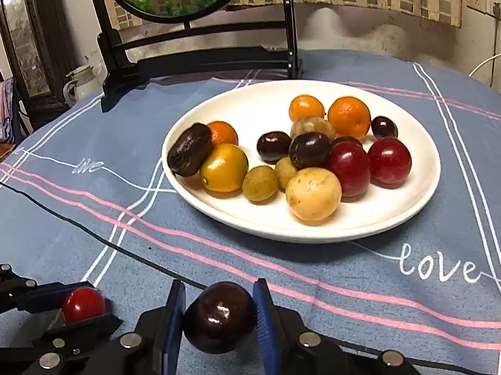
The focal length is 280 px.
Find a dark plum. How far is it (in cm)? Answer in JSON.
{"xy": [219, 316], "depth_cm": 10.4}
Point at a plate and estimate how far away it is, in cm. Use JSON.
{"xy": [413, 212], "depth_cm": 14.7}
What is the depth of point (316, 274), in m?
0.172
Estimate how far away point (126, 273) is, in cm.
19.9
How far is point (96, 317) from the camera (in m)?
0.154
